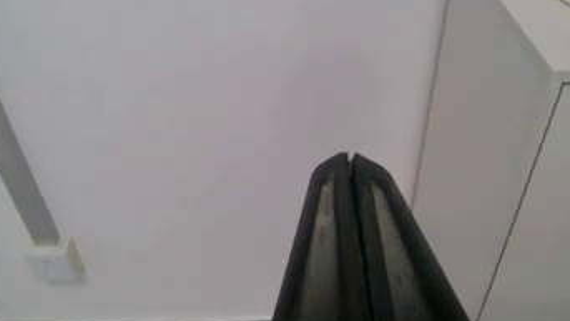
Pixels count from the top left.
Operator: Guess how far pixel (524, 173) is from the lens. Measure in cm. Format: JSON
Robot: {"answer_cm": 34.9}
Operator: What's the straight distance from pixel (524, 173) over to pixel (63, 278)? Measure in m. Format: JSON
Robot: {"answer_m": 0.608}
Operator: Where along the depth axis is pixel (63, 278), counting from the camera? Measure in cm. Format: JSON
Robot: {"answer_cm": 72.2}
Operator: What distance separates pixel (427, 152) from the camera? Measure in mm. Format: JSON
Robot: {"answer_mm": 595}
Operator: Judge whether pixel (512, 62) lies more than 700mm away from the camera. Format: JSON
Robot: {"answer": false}
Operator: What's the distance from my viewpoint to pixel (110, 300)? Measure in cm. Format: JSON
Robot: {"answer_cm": 77.7}
